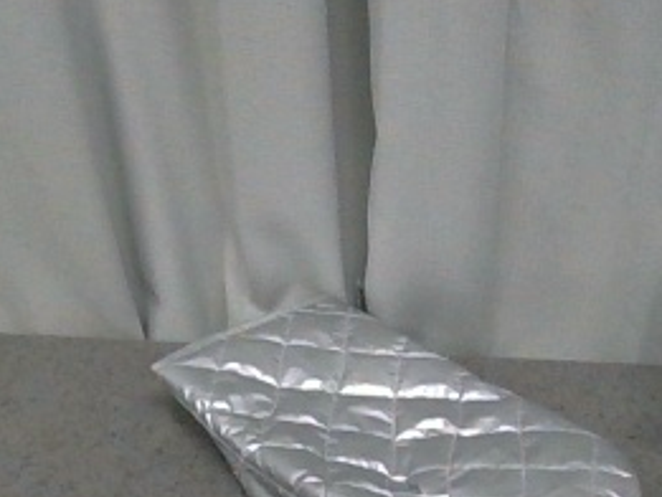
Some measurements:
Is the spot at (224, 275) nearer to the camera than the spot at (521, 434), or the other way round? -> the spot at (521, 434)
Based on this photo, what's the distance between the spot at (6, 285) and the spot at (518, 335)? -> 35.5 cm
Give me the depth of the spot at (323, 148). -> 64.3 cm
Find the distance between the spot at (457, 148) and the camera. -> 63.1 cm
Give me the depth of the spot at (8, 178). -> 65.7 cm
